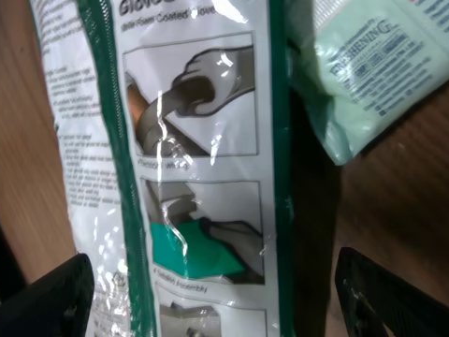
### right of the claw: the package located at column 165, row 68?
no

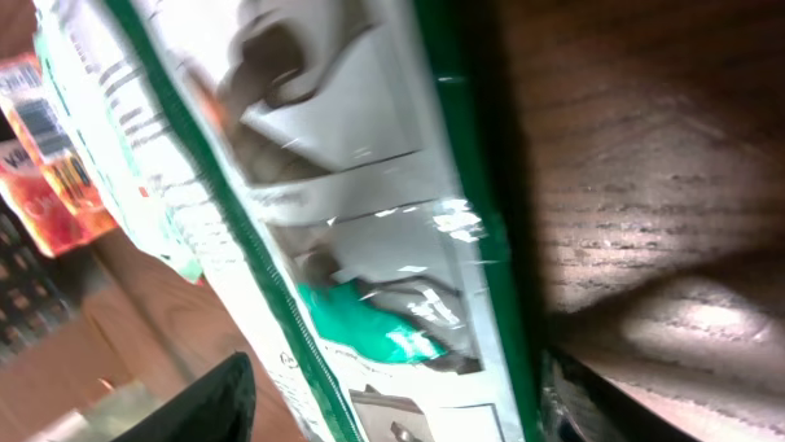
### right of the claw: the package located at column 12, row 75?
no

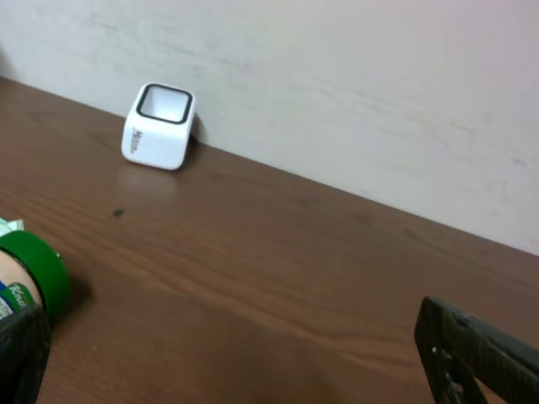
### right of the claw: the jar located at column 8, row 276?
no

